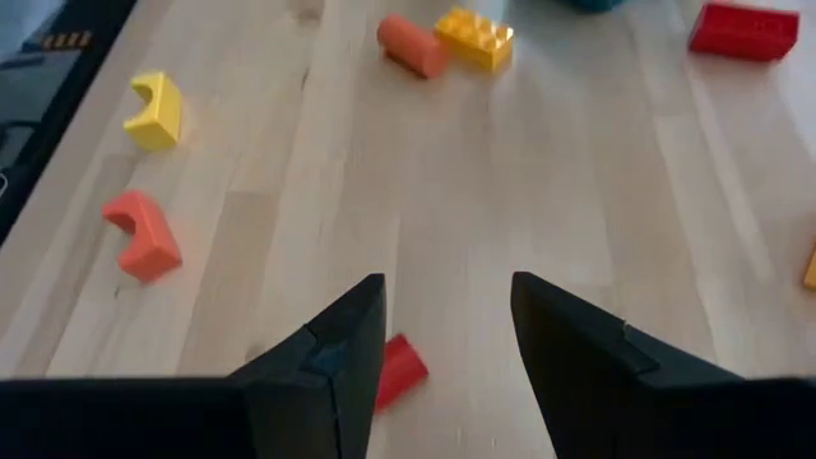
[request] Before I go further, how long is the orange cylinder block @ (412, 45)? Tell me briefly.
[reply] close to 6.8 centimeters
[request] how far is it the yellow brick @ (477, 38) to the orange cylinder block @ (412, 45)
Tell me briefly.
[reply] Approximately 5.5 centimeters.
